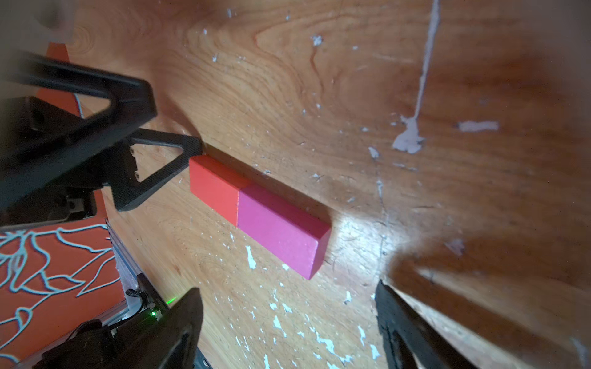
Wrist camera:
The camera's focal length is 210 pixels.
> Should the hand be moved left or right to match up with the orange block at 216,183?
left
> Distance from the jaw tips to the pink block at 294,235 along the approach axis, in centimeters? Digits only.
2.7
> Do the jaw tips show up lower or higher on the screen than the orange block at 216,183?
Lower.
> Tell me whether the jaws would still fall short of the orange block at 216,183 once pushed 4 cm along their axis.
Yes.
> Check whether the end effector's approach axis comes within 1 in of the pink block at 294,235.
Yes.
